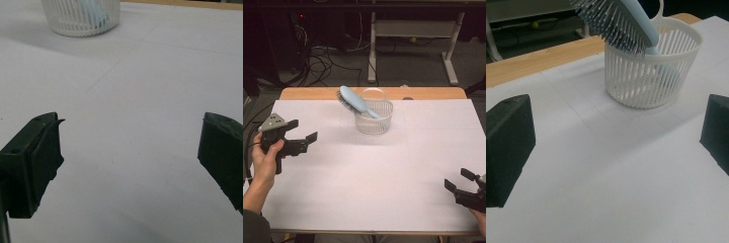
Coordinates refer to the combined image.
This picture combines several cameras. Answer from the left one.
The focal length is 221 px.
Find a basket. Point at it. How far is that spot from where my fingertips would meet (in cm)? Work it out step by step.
Where the fingertips would meet: pixel (129, 134), depth ≈ 11.2 cm
Basket: pixel (81, 16), depth ≈ 31.3 cm
Forward = object depth − fingertip depth = 31.3 − 11.2 = 20.1 cm
Right of the fingertips ≈ -5.2 cm
Down from the fingertips ≈ -15.6 cm
Distance = √(forward² + right² + down²) = √(20.1² + (-5.2)² + (-15.6)²) = 26.0 cm
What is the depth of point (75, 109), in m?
0.22
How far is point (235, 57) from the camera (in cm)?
26.1
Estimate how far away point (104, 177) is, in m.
0.16
